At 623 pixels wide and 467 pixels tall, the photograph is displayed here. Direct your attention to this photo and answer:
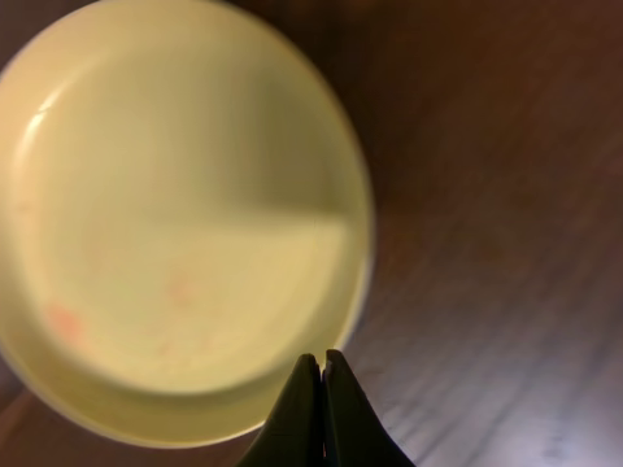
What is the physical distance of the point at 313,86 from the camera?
0.553 feet

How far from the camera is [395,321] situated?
172mm

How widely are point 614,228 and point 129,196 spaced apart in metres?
0.201

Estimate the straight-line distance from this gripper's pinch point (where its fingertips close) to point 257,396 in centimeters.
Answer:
10.0

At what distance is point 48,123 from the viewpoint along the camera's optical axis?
199mm

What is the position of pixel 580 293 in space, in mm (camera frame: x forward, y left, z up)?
(157, -101, -23)

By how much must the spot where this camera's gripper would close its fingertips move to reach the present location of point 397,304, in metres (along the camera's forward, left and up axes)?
(0.076, -0.036, 0.006)

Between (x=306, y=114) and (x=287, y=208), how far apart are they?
0.039 m

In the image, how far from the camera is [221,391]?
19.1 cm

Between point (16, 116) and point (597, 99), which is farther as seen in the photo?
point (16, 116)

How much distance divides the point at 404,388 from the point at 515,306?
0.055 metres

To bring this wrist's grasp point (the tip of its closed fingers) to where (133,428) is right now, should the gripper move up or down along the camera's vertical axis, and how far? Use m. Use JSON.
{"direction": "down", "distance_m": 0.052}

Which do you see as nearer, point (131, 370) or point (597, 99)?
point (597, 99)

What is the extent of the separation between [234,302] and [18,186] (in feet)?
0.400

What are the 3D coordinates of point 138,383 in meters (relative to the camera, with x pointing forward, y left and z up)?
(0.200, 0.083, -0.071)

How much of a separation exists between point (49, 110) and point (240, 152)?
0.323 ft

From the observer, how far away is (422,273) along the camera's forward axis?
168mm

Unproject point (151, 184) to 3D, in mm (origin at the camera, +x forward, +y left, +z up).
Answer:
(192, 73, 22)

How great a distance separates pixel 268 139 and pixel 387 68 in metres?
0.056

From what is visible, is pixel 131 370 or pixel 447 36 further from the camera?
pixel 131 370

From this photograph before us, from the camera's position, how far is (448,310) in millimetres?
167

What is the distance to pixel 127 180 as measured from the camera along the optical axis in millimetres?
195

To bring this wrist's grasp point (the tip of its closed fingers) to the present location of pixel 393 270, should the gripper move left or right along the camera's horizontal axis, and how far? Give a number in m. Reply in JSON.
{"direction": "right", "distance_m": 0.034}

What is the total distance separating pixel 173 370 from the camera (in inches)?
7.68

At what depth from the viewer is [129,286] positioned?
19.8 centimetres
